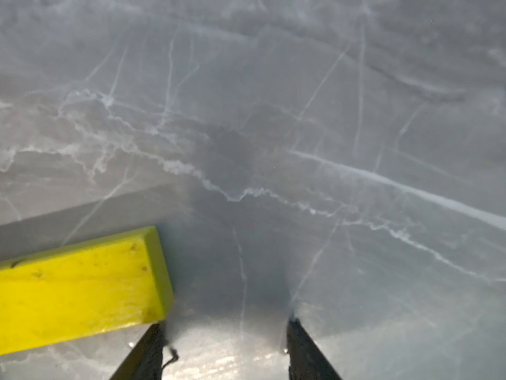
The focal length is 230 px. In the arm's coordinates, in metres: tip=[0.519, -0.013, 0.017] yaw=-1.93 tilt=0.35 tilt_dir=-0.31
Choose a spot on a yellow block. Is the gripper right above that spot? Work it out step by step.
Yellow block: pixel (36, 296)
Where the gripper would land: (227, 332)
Error right in the image ≈ -0.067 m
Error up in the image ≈ 0.021 m
Image right, in the arm's axes = (cos(yaw), sin(yaw)) = (cos(-1.93), sin(-1.93)) = (-0.352, -0.936)
Image up, in the arm's axes = (-sin(yaw), cos(yaw)) = (0.936, -0.352)
Move = error right × image right + error up × image up = -0.067 × (-0.352, -0.936) + 0.021 × (0.936, -0.352) = (0.043, 0.055) m
New position = tip + move = (0.519, -0.013) + (0.043, 0.055) = (0.562, 0.042) m
Length of the move = √(0.043² + 0.055²) = 0.070 m
Lined up (within 0.02 m)? 0.070 ≥ 0.02, so no
